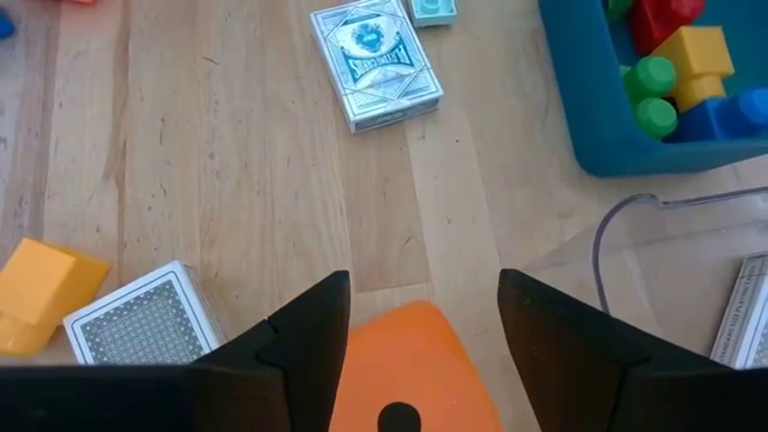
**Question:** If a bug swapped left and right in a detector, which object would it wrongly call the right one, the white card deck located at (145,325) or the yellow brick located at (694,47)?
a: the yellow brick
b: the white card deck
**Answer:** b

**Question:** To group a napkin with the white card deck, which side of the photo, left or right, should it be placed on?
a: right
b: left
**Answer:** b

